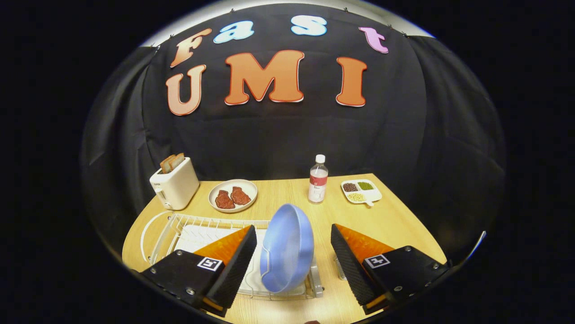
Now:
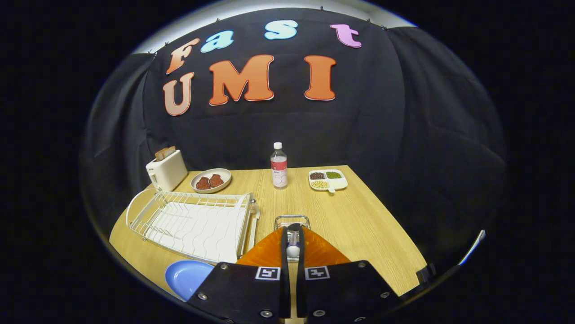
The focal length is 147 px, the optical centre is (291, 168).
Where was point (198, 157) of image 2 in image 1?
[208, 163]
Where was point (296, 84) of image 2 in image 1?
[327, 86]
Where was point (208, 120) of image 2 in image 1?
[221, 122]
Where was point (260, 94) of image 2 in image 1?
[288, 94]
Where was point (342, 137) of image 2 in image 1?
[368, 145]
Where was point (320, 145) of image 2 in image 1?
[347, 152]
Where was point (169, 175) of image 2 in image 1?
[180, 190]
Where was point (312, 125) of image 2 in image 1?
[341, 132]
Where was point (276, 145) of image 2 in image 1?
[318, 158]
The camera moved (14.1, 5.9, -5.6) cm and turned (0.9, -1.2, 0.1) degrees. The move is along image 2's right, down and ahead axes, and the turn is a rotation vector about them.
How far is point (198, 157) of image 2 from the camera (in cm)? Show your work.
Same point in image 1: (208, 163)
Lens distortion: too large to triangulate
Estimated depth ≈ 75.0 cm
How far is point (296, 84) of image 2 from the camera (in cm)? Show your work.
Same point in image 1: (327, 86)
Lens distortion: too large to triangulate
Estimated depth ≈ 58.5 cm
